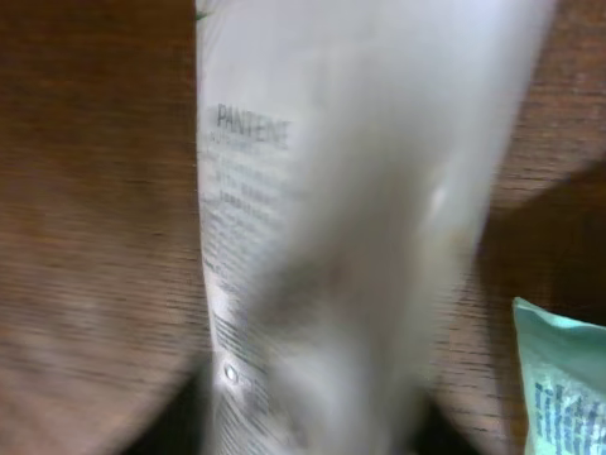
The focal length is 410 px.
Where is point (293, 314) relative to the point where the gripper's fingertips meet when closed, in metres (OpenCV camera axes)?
(0.002, -0.012, 0.009)

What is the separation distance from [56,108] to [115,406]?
0.366 ft

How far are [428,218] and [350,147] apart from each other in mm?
25

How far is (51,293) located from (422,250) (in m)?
0.124

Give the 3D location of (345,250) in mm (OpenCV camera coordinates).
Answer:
(10, 6, 99)

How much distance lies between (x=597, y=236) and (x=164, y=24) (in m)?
0.114

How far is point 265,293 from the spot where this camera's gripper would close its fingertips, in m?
0.020

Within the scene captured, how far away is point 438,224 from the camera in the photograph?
96 millimetres

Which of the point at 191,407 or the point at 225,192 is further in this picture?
the point at 225,192

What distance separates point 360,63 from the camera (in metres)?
0.084

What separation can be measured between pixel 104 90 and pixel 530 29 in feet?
0.332

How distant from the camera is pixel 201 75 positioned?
99mm

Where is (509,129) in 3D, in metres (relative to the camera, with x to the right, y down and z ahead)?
(0.045, -0.022, 0.092)

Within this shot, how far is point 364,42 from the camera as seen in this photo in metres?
0.082

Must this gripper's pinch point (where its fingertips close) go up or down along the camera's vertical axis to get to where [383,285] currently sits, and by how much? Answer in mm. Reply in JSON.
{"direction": "up", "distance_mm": 20}

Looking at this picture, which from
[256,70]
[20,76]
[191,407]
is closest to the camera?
[191,407]

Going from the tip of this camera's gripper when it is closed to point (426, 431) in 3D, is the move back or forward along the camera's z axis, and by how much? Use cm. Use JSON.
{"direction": "back", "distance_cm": 3.4}

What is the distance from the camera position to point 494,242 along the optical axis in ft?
0.338

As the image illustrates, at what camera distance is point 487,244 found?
0.340 feet

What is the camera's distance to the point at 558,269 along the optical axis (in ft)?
0.337

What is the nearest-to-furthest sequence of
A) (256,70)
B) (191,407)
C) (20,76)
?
(191,407) < (256,70) < (20,76)

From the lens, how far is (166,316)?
0.132 metres

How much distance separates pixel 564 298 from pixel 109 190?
12.7cm

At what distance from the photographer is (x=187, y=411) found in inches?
2.60

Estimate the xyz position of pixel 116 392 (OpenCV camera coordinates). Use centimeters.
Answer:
(-7.0, 6.2, 15.2)

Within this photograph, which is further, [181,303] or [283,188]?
[181,303]
